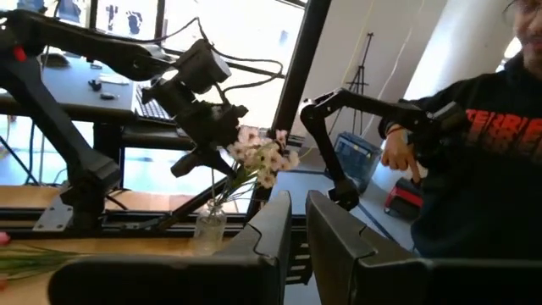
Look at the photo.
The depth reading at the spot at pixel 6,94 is 734 mm.
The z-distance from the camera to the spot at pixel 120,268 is 35 mm.
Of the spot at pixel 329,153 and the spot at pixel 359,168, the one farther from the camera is the spot at pixel 359,168.
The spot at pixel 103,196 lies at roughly 555 mm from the camera.
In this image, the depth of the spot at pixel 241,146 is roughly 499 mm.
